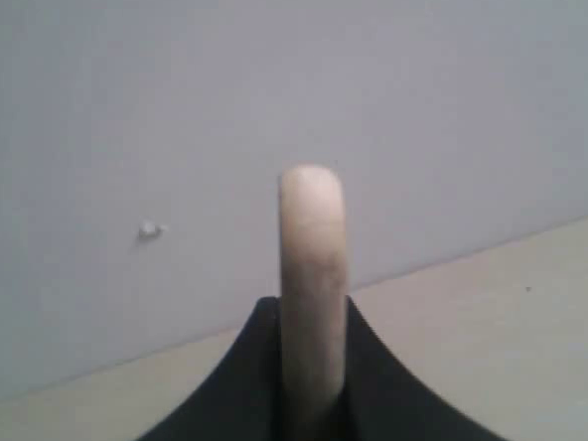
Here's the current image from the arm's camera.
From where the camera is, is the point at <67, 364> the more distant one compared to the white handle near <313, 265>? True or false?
true
